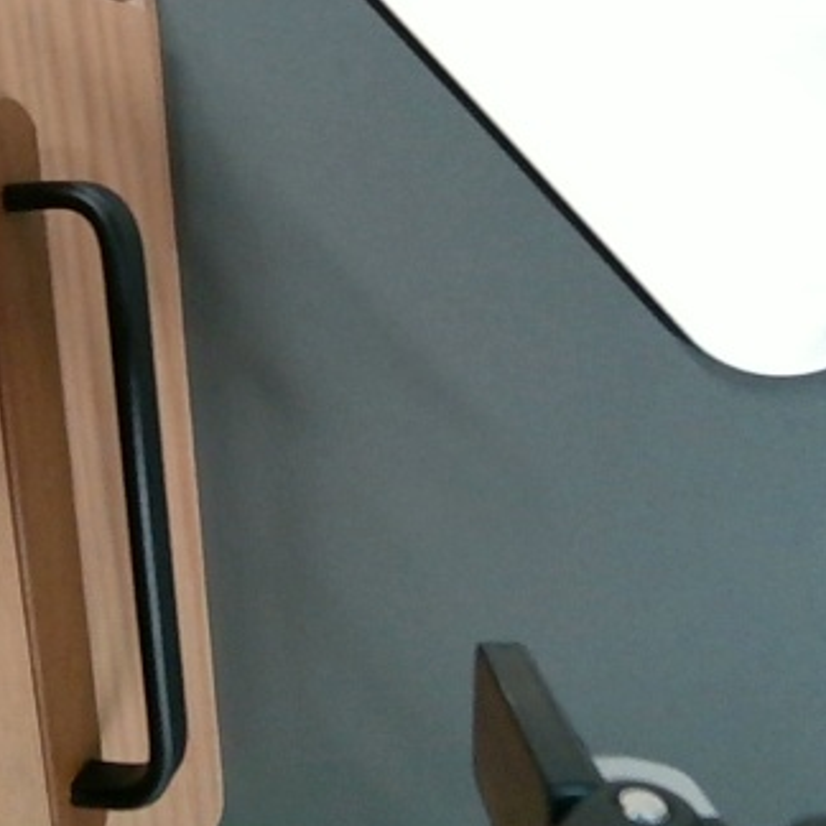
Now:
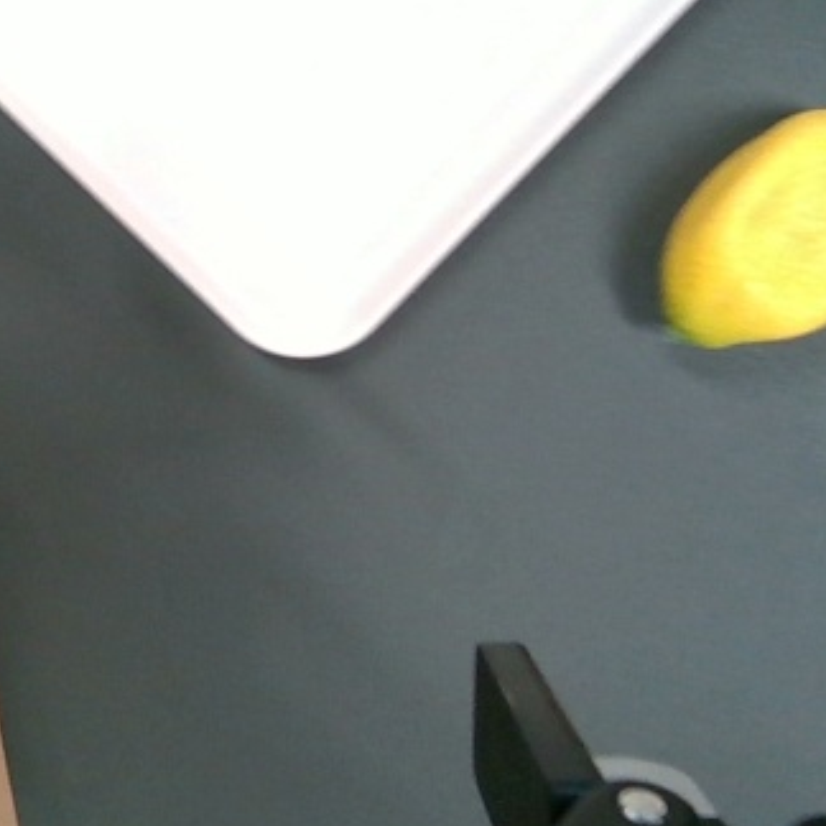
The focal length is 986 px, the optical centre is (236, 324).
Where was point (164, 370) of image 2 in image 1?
[579, 372]
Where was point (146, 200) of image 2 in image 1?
[591, 182]
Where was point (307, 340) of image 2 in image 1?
[762, 355]
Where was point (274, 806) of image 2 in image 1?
out of view
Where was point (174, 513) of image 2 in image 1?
[566, 529]
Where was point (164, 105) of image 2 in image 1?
[628, 77]
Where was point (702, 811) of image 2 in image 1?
on the gripper
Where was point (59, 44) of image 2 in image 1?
[512, 0]
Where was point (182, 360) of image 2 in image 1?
[602, 363]
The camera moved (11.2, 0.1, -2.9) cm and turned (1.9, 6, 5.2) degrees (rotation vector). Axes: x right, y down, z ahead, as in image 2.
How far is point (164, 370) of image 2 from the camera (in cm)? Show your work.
In image 1: (579, 372)
Lens distortion: small
Corrected for the turn = (579, 372) rotated by (-1.9, -6, -5.2) degrees = (472, 377)
Disparity in x = 472 − 164 = 308 px
Pixels from centre = 472 − 236 = 236 px
Depth = (focal length × move right − pixels from centre × move ahead) / disparity = (986 × 11.2 − 236 × (-2.9)) / 308 = (11043.2 − (-684.4)) / 308 = 11727.6 / 308 = 38.1 cm
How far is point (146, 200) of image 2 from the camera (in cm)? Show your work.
In image 1: (591, 182)
Lens distortion: small
Corrected for the turn = (591, 182) rotated by (-1.9, -6, -5.2) degrees = (465, 193)
Disparity in x = 465 − 146 = 319 px
Pixels from centre = 465 − 236 = 229 px
Depth = (focal length × move right − pixels from centre × move ahead) / disparity = (986 × 11.2 − 229 × (-2.9)) / 319 = (11043.2 − (-664.1)) / 319 = 11707.3 / 319 = 36.7 cm
